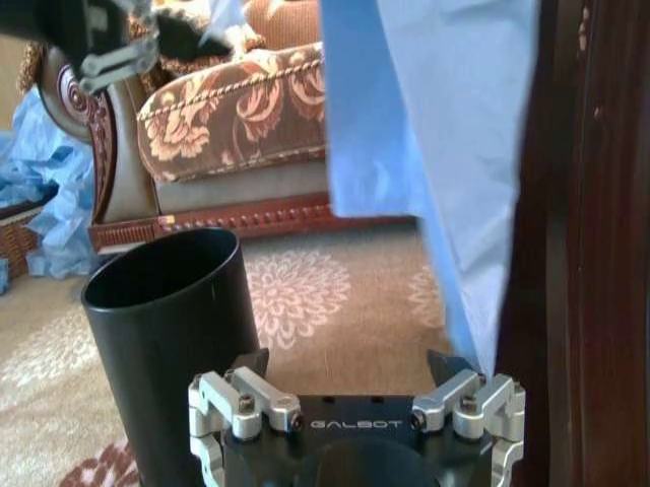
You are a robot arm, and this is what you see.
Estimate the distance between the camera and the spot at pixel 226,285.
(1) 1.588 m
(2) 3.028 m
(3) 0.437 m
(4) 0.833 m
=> 3
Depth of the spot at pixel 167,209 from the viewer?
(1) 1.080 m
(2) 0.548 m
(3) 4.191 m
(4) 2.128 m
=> 1
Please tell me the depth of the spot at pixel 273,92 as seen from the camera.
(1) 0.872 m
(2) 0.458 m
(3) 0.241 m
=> 1
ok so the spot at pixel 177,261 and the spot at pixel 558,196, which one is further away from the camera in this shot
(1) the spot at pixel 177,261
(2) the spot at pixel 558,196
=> 1
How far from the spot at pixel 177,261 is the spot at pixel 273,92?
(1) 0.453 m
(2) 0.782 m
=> 1
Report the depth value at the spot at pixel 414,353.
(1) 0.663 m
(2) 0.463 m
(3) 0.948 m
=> 1
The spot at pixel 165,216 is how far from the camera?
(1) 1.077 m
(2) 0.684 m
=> 1
